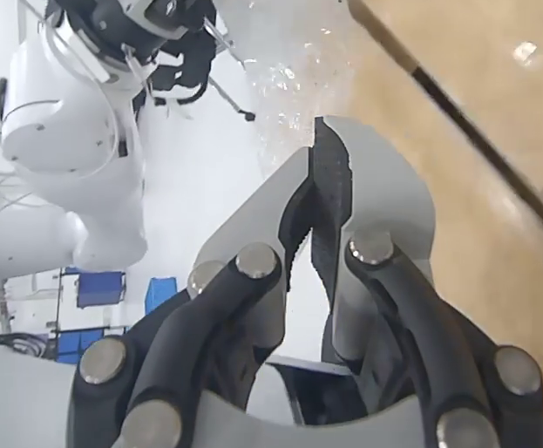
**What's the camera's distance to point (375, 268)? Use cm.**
It's about 8.3 cm away.

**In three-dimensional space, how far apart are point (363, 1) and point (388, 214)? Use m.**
My estimate is 0.180 m.

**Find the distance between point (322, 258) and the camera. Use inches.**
Maybe 4.6 in.

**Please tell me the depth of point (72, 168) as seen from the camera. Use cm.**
Depth: 36.7 cm.

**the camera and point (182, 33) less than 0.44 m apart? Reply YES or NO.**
YES

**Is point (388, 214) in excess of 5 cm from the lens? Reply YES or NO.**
YES

